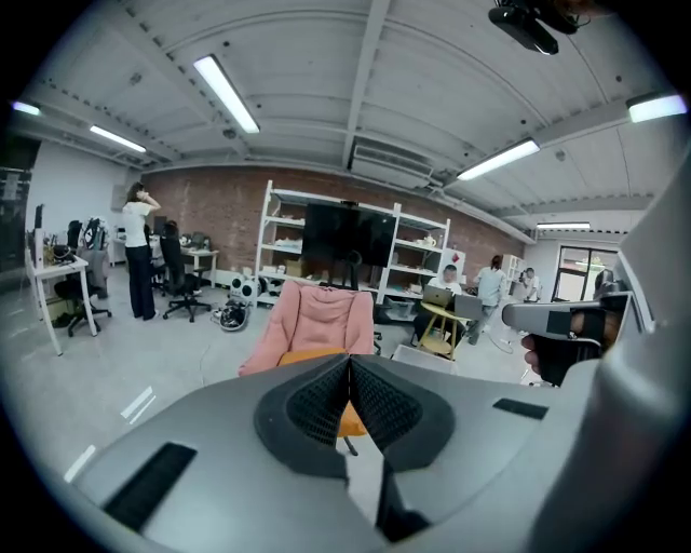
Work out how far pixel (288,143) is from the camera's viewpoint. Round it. 8 feet
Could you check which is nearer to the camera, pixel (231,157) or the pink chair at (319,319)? the pink chair at (319,319)
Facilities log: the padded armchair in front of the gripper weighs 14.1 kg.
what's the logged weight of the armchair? 14.1 kg
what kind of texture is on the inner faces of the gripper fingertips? a black grid-like texture
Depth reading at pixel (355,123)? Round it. 5 feet
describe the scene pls A fisheye view past a gray gripper into a workshop-style office with chairs, desks, shelves, a big dark screen and several people.
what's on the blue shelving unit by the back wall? The shelving there is white, not blue, and it holds boxes and assorted small items.
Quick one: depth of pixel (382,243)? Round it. 7 feet
